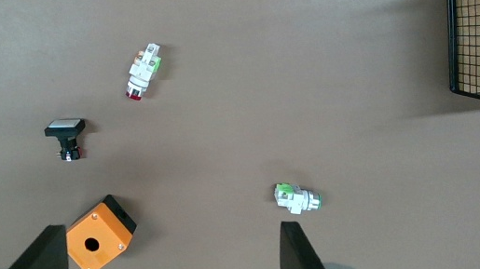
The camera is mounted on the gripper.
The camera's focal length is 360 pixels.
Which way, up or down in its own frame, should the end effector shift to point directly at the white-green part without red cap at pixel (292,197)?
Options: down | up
down
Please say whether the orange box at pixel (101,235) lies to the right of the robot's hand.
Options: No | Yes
No
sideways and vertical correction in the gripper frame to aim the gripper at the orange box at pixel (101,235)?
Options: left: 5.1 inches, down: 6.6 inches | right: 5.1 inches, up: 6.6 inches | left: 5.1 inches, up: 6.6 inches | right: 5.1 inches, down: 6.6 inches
left: 5.1 inches, down: 6.6 inches
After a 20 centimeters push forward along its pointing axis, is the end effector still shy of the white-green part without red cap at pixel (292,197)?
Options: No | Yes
Yes
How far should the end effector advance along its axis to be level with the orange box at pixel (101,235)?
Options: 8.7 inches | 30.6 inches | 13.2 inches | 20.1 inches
13.2 inches
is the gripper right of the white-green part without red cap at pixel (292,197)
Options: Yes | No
No
